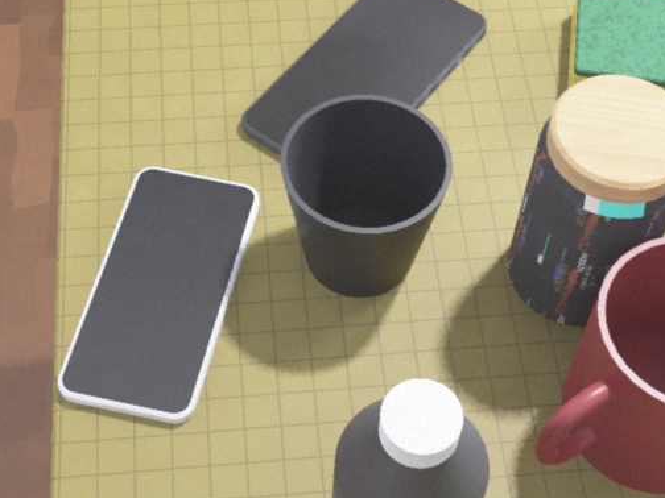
Query: what depth is the bottle at pixel column 407, row 489 at
Measure in cm. Leave out the unit.
Result: 46.9
Query: When you look at this picture and think about how far things are from the camera, which would you say is nearer, the phone at pixel column 160, row 297 or the jar at pixel column 597, row 191?
Result: jar
Query: What depth does the camera see the spot at pixel column 197, row 239 at? Measure in cm. Leave out the unit.
Result: 66.2
